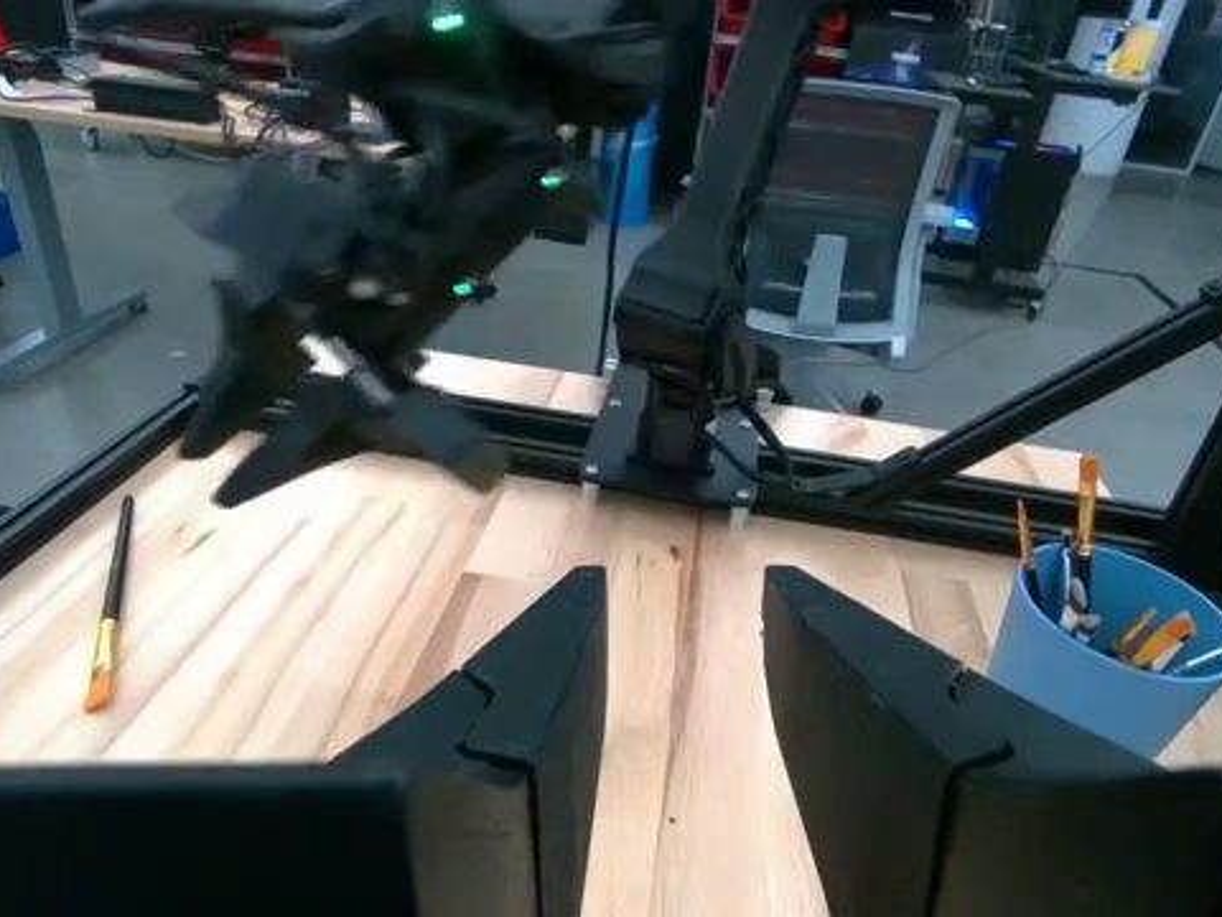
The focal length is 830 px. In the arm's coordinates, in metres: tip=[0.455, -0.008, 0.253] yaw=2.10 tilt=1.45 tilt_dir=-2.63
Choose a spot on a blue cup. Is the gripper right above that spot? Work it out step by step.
Blue cup: at (1134, 704)
Where the gripper would land: below the image
Error right in the image ≈ 0.209 m
Error up in the image ≈ 0.153 m
Image right, in the arm's axes = (cos(yaw), sin(yaw)) = (cos(2.10), sin(2.10)) = (-0.505, 0.863)
Image up, in the arm's axes = (-sin(yaw), cos(yaw)) = (-0.863, -0.505)
Move = error right × image right + error up × image up = 0.209 × (-0.505, 0.863) + 0.153 × (-0.863, -0.505) = (-0.238, 0.103) m
New position = tip + move = (0.455, -0.008) + (-0.238, 0.103) = (0.217, 0.095) m
Length of the move = √((-0.238)² + 0.103²) = 0.259 m
Lined up (within 0.02 m)? 0.259 ≥ 0.02, so no
